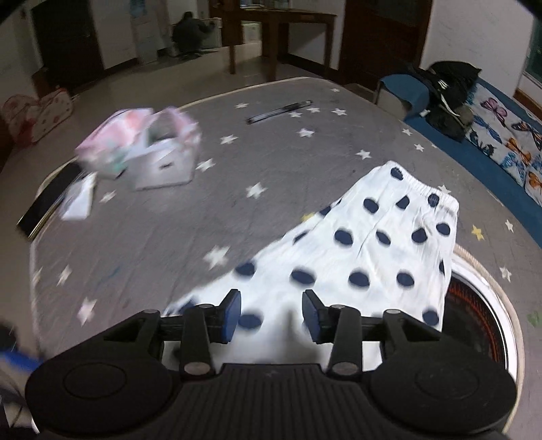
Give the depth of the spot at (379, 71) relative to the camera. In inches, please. roughly 64.3 in
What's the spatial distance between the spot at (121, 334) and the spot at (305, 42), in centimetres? roughly 276.9 cm
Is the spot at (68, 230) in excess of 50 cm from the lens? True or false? false
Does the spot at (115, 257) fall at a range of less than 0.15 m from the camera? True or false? false
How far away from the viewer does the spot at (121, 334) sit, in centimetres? roughly 6.7 cm
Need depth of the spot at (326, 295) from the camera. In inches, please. roughly 7.9 in
